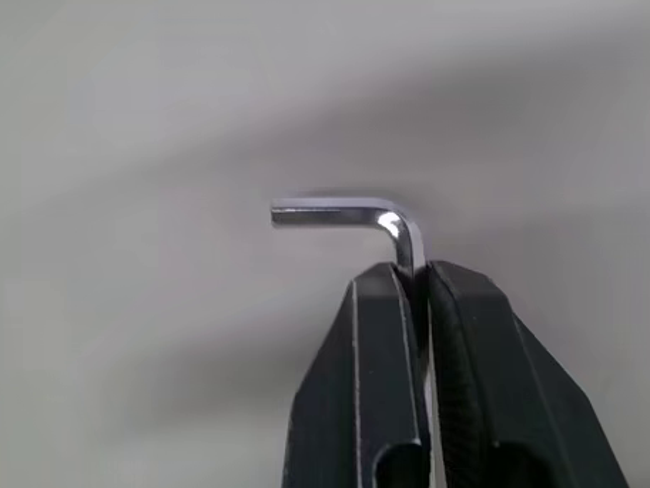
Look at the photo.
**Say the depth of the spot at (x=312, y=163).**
0.115 meters.

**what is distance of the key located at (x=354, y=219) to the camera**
0.110 meters or so.

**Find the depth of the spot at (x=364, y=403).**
Roughly 0.063 meters from the viewpoint.

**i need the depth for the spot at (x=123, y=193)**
0.117 meters or so.

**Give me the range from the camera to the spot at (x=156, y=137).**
It's 0.119 meters away.

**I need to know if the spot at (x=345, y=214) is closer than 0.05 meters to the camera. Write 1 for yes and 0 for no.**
0

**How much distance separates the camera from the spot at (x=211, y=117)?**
0.119 meters, roughly.

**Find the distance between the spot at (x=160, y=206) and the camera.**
Approximately 0.116 meters.

